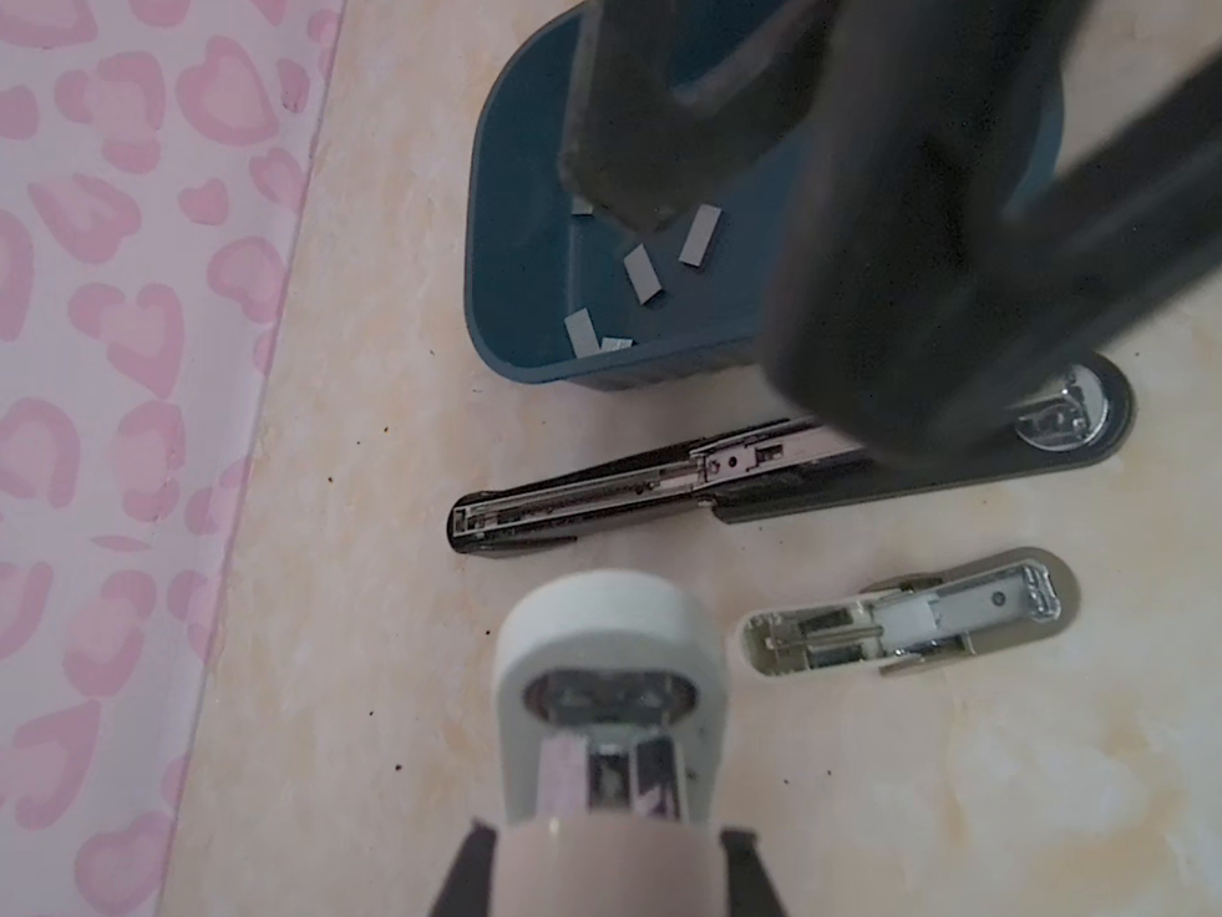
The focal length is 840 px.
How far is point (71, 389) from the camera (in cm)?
53.2
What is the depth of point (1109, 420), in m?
0.268
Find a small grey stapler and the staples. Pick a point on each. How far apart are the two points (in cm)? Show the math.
Small grey stapler: pixel (914, 619), depth ≈ 27.5 cm
Staples: pixel (642, 275), depth ≈ 39.7 cm
Gap across the image ≈ 14.8 cm
Depth gap = 39.7 − 27.5 = 12.2 cm
Distance = √(gap across the image² + depth gap²) = √(14.8² + 12.2²) = 19.2 cm
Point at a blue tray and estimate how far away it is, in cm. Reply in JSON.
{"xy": [511, 275], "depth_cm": 39.9}
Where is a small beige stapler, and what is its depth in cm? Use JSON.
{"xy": [612, 688], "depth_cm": 8.9}
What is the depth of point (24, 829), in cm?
50.7
